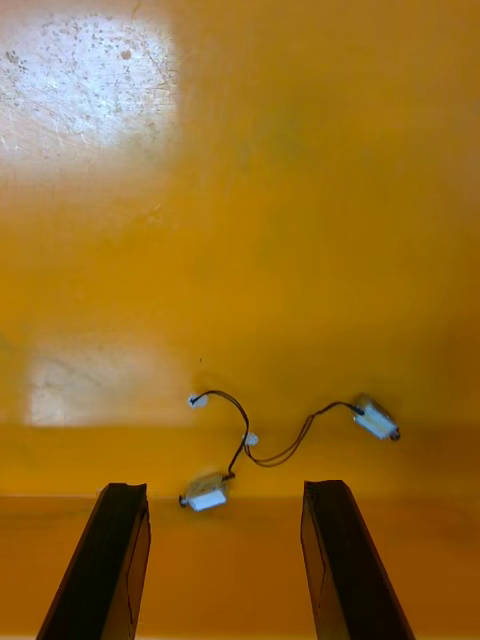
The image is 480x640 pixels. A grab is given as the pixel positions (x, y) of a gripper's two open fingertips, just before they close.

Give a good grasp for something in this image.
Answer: [[354, 439], [402, 394]]

